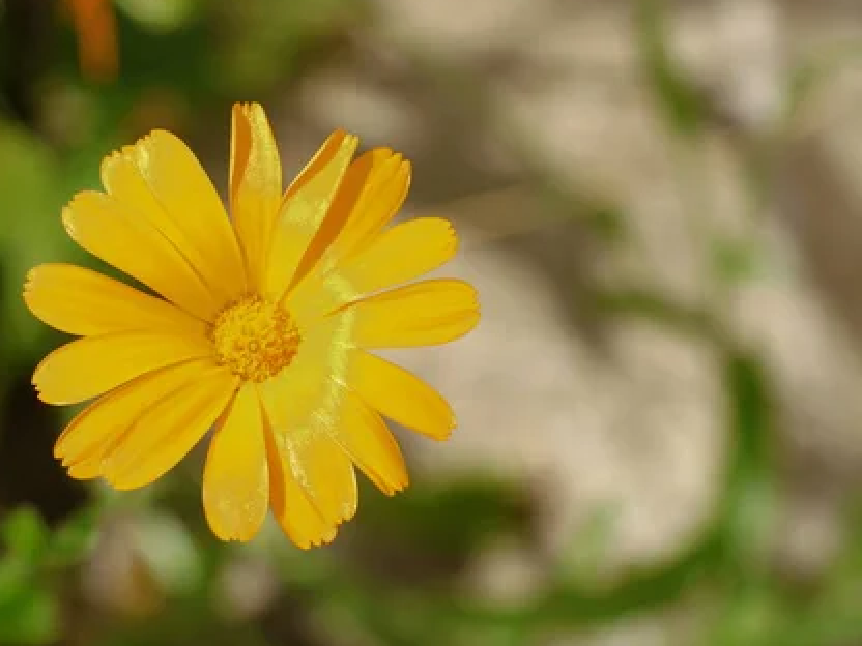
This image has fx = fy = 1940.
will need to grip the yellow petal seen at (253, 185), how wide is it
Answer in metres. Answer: 0.006
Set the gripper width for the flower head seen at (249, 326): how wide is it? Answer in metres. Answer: 0.048
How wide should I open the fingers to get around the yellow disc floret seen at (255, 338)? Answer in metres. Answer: 0.010
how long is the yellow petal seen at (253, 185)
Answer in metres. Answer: 0.020
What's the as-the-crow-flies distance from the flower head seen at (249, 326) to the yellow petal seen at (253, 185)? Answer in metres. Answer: 0.018
